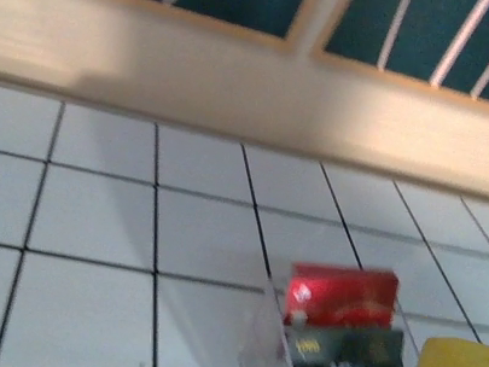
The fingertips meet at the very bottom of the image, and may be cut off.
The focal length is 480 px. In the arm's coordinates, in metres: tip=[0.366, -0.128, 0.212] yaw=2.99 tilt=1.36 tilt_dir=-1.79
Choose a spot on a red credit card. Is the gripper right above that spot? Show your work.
Red credit card: at (336, 297)
Spot straight below the gripper: below the image
Error right in the image ≈ 0.152 m
Error up in the image ≈ 0.146 m
Image right, in the arm's axes = (cos(yaw), sin(yaw)) = (cos(2.99), sin(2.99)) = (-0.989, 0.151)
Image up, in the arm's axes = (-sin(yaw), cos(yaw)) = (-0.151, -0.989)
Move = error right · image right + error up · image up = 0.152 · (-0.989, 0.151) + 0.146 · (-0.151, -0.989) = (-0.172, -0.121) m
Goal = tip + move = (0.366, -0.128) + (-0.172, -0.121) = (0.194, -0.249) m
Distance to move = √((-0.172)² + (-0.121)²) = 0.210 m
Lined up (within 0.02 m)? 0.210 ≥ 0.02, so no
